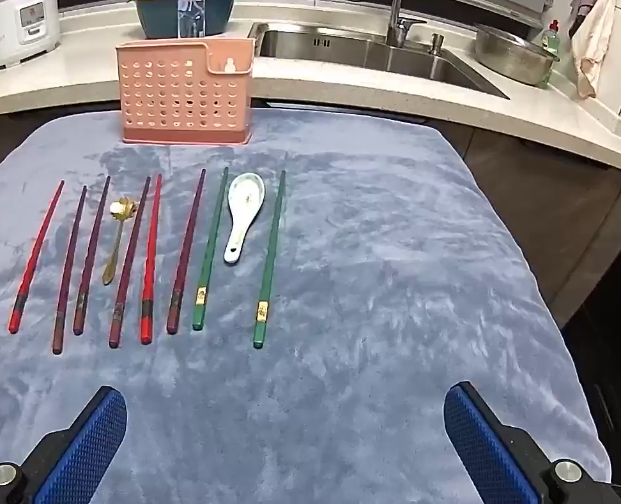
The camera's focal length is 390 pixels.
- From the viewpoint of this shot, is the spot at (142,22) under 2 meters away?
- yes
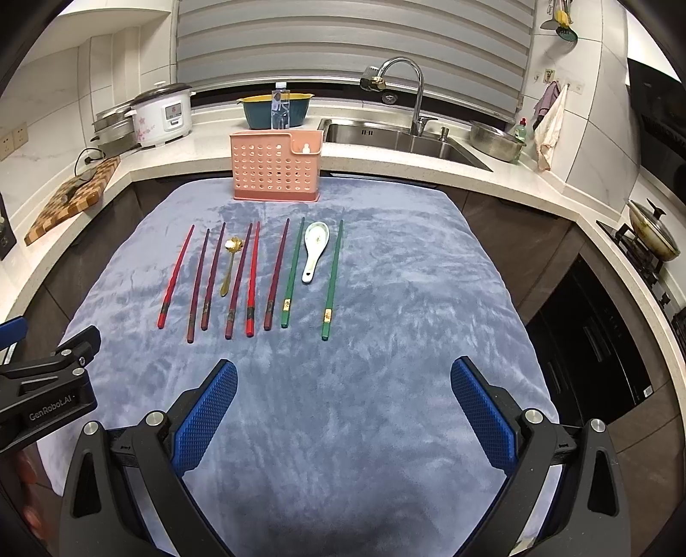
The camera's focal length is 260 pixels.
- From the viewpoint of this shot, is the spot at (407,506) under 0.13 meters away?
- no
